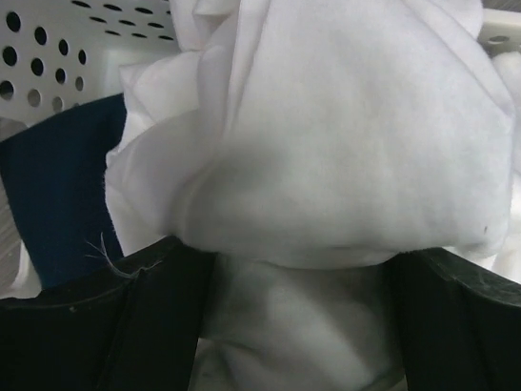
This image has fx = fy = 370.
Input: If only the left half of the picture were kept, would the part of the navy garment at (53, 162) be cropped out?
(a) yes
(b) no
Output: b
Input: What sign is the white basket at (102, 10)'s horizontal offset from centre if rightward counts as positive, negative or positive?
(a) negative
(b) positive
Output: a
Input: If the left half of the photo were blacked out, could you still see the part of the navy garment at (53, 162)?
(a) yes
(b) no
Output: b
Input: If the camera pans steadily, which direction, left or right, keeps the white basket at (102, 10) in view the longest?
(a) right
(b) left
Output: b
